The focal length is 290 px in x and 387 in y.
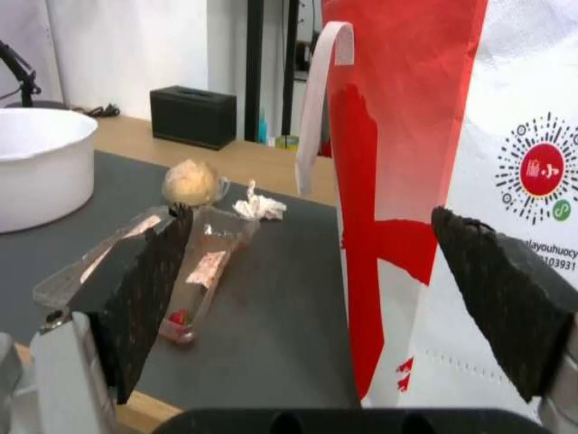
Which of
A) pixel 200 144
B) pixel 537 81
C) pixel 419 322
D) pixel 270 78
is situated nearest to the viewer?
pixel 537 81

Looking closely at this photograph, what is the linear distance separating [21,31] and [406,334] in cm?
126.7

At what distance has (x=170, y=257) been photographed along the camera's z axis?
0.102 m

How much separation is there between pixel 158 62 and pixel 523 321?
100.4 cm

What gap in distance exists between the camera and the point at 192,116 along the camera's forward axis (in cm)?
76.5

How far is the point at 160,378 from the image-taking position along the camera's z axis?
0.923 feet

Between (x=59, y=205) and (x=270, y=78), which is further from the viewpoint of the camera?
(x=270, y=78)

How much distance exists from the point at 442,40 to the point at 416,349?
0.468ft

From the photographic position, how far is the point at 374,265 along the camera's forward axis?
8.37 inches

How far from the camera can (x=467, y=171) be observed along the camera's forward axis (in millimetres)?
161

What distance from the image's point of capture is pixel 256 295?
378mm

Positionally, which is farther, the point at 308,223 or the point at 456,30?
the point at 308,223

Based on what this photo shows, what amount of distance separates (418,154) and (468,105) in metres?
0.032

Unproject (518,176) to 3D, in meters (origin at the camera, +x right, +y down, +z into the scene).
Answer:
(0.124, -0.017, 0.156)

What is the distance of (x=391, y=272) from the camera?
0.654 ft

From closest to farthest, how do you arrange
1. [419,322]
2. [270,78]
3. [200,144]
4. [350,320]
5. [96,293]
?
[96,293]
[419,322]
[350,320]
[200,144]
[270,78]

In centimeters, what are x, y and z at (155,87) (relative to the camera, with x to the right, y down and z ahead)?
(-41.5, -30.7, 91.8)

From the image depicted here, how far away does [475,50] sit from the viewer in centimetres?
14.7

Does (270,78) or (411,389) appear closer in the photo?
(411,389)

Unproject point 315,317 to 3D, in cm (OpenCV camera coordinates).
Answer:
(3.4, 9.2, 36.3)

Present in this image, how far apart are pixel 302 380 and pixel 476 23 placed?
261 millimetres

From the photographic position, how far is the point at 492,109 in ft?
0.498

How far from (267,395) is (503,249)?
244mm
